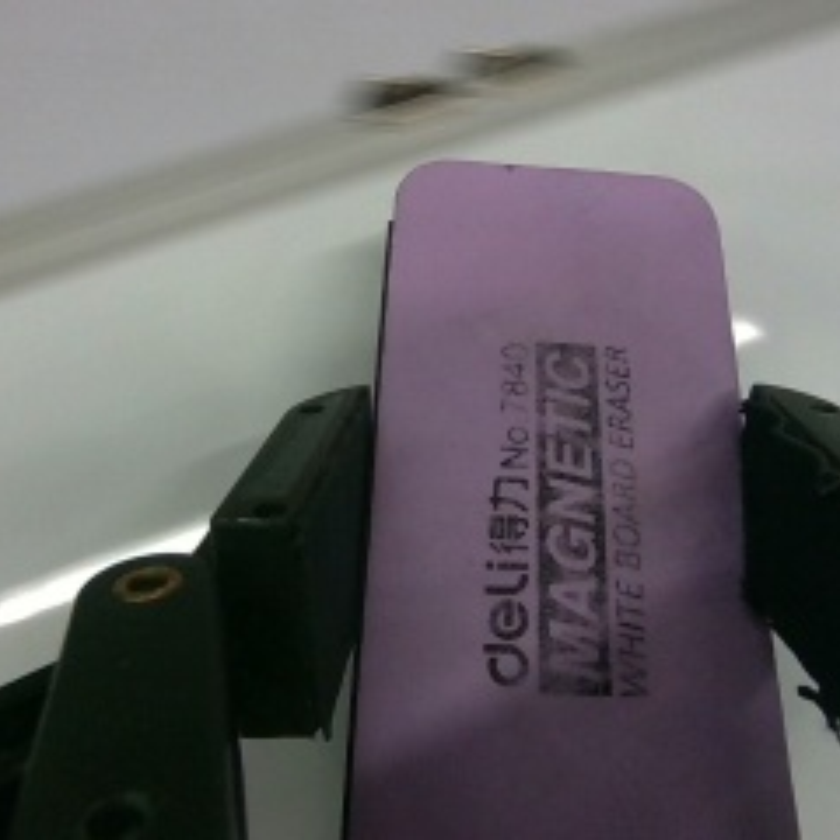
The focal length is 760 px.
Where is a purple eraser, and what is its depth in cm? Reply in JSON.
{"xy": [565, 712], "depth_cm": 7.8}
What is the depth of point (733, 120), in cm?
16.5
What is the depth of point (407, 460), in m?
0.089
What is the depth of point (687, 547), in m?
0.087
